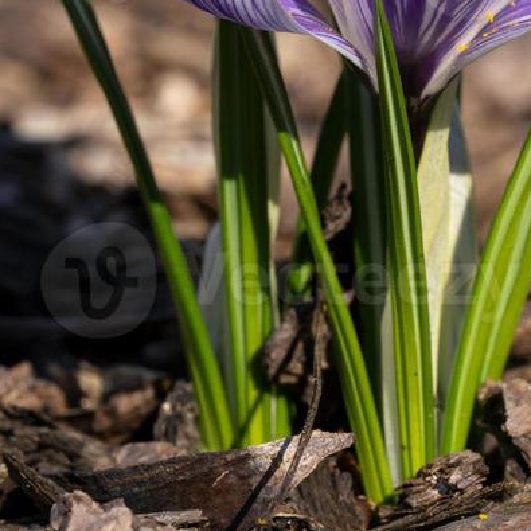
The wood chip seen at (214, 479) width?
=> 8mm
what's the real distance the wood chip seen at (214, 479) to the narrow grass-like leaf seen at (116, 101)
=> 40mm
